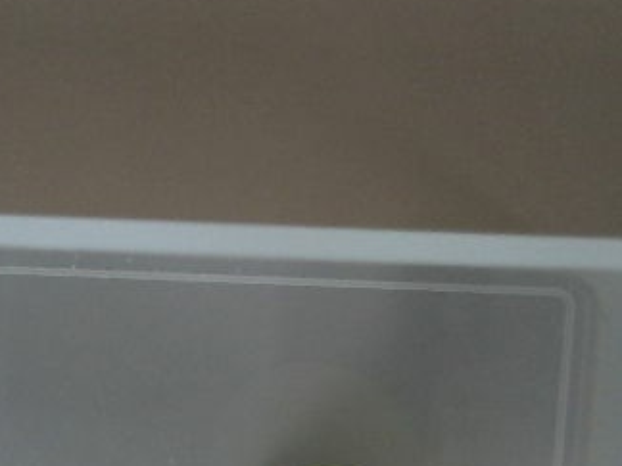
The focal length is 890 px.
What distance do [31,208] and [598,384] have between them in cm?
15.3

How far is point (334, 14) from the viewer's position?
0.229 metres

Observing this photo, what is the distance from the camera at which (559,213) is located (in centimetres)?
23.9

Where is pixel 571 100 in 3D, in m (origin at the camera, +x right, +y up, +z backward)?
(0.065, 0.033, -0.238)

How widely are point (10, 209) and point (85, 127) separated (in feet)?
0.092

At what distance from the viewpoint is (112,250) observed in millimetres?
222

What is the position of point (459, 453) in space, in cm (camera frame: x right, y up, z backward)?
(3.9, -5.8, -23.7)

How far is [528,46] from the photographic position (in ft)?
0.775

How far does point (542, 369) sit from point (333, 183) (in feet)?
0.240

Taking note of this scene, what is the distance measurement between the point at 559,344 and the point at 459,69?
0.247 feet

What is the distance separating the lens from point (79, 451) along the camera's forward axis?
0.730 feet

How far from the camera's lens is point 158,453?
8.87 inches

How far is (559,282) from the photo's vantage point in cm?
24.0

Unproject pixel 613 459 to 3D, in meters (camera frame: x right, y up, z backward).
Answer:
(0.079, -0.060, -0.244)

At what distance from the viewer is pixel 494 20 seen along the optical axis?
23.4 centimetres

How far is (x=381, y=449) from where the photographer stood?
0.767ft

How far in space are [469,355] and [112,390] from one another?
93mm

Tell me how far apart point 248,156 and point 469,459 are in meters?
0.098
